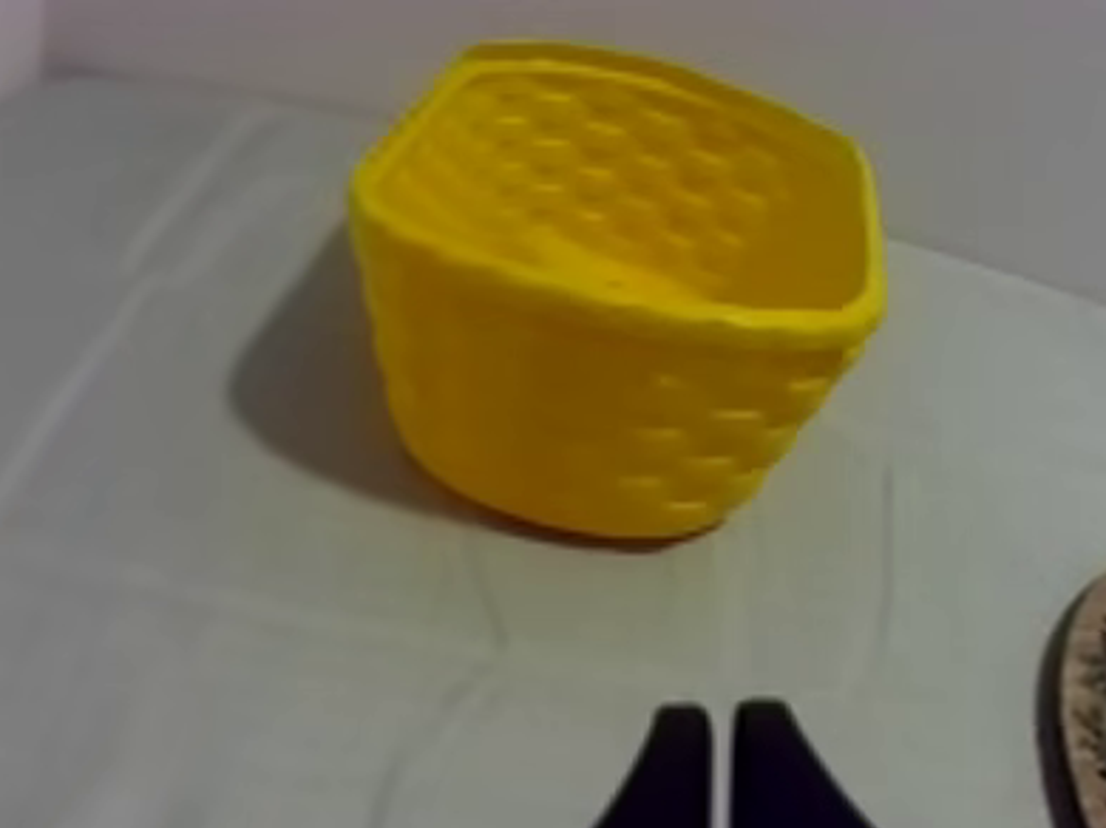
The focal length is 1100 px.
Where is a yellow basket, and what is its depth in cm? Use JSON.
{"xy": [616, 219], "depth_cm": 54.3}
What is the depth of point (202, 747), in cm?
30.1
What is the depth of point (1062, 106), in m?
0.632
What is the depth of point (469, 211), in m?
0.494
